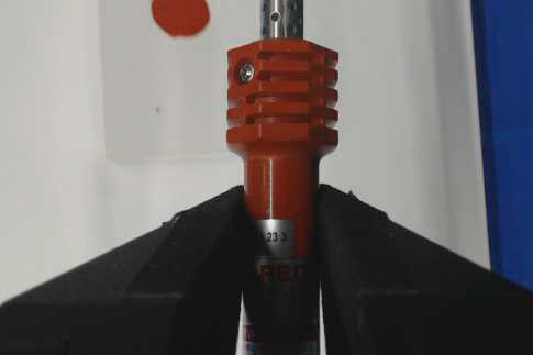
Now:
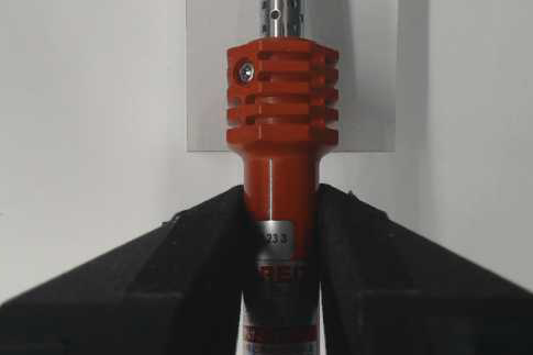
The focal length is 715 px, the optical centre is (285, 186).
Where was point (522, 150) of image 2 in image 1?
[378, 151]
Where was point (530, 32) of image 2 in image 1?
[375, 60]
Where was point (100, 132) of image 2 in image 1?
[40, 153]
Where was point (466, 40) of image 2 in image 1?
hidden
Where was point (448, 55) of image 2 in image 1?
hidden
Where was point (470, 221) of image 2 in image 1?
hidden
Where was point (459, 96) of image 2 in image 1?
hidden
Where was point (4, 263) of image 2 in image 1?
out of view
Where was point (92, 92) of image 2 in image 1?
[33, 122]
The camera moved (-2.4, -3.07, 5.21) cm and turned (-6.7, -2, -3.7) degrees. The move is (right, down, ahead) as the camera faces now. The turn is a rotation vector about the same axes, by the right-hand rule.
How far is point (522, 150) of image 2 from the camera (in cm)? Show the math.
Match in image 1: (378, 151)
Lens distortion: small
Without the rotation = (378, 151) rotated by (6.7, 2, 3.7) degrees = (410, 73)
Disparity in x = 410 − 522 = -112 px
Pixels from centre = 410 − 285 = 125 px
Depth = (focal length × move right − pixels from centre × move ahead) / disparity = (715 × (-2.4) − 125 × 5.21) / (-112) = (-1716 − 651.25) / (-112) = -2367.25 / (-112) = 21.1 cm
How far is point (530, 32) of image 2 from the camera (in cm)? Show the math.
Match in image 1: (375, 60)
Lens distortion: small
Without the rotation = (375, 60) rotated by (6.7, 2, 3.7) degrees = (414, -22)
Disparity in x = 414 − 530 = -116 px
Pixels from centre = 414 − 285 = 129 px
Depth = (focal length × move right − pixels from centre × move ahead) / disparity = (715 × (-2.4) − 129 × 5.21) / (-116) = (-1716 − 672.09) / (-116) = -2388.09 / (-116) = 20.6 cm
